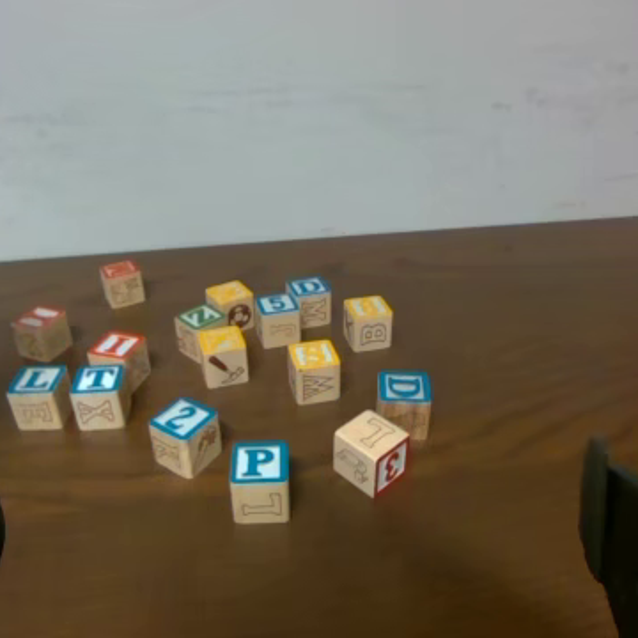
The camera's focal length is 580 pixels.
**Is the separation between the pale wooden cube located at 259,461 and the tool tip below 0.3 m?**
Yes.

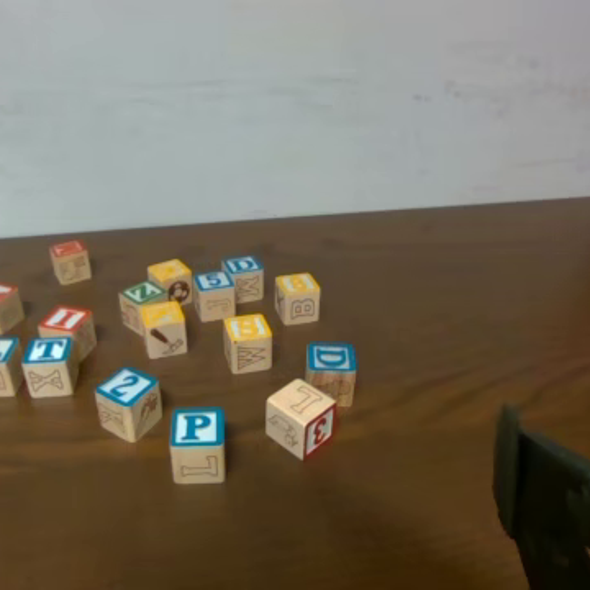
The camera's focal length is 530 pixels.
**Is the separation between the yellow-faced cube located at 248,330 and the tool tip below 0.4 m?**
Yes.

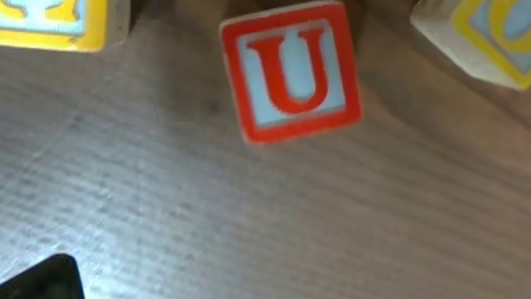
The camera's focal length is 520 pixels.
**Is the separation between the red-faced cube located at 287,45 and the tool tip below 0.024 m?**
No.

